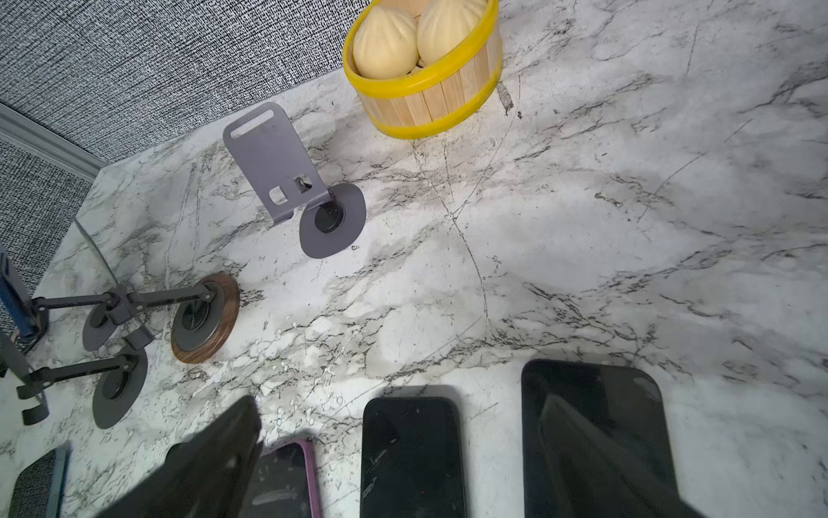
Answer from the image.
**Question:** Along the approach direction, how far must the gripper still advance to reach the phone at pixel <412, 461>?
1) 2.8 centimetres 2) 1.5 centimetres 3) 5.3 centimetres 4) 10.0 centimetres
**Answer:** 3)

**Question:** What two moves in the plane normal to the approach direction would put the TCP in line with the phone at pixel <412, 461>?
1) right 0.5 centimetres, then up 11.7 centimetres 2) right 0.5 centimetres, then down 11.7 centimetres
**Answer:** 2)

